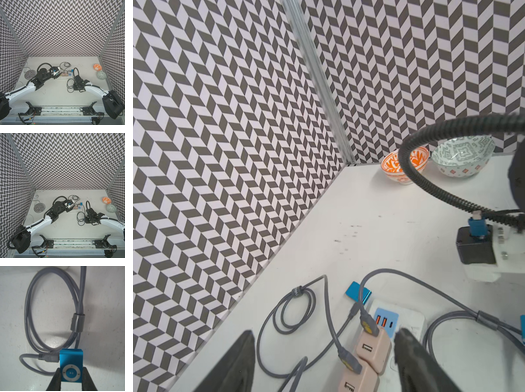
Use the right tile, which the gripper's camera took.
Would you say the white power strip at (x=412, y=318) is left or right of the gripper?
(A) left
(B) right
B
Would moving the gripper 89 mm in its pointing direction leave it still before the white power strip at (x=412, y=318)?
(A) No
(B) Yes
B
